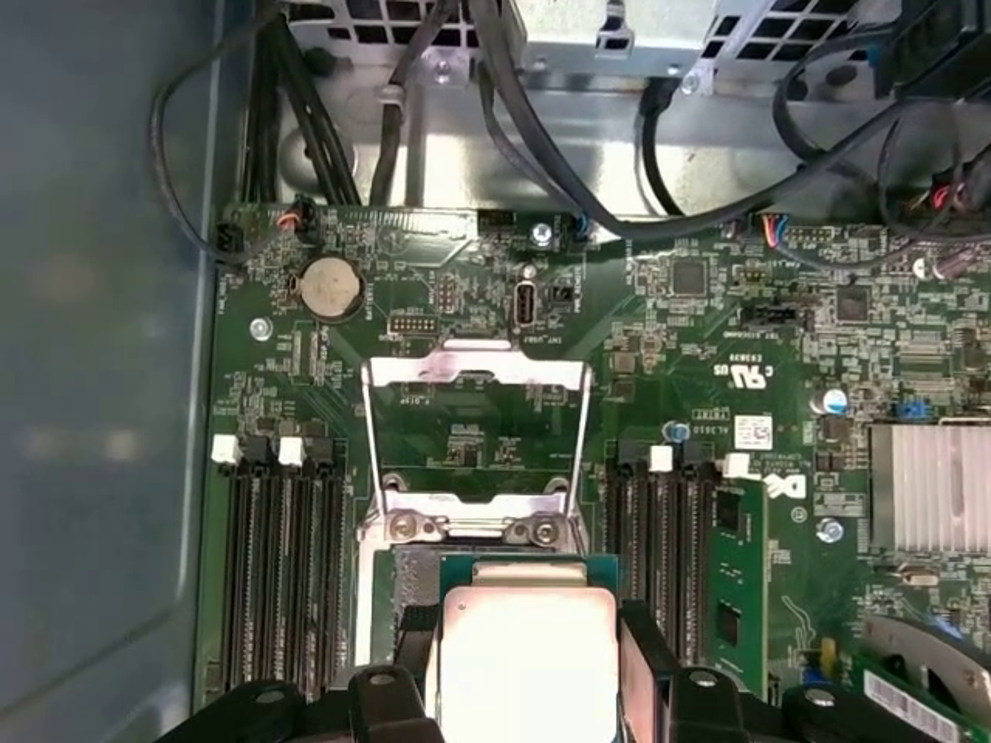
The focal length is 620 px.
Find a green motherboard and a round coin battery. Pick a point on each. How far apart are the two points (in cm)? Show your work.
Green motherboard: at (728, 310), depth ≈ 21.2 cm
Round coin battery: at (329, 285), depth ≈ 20.4 cm
Gap in the image plane ≈ 13.6 cm
Depth gap = 21.2 − 20.4 = 0.8 cm
Total distance = √(gap in the image plane² + depth gap²) = √(13.6² + 0.8²) = 13.6 cm
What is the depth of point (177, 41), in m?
0.182
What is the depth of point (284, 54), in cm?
21.9
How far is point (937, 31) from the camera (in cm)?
15.2
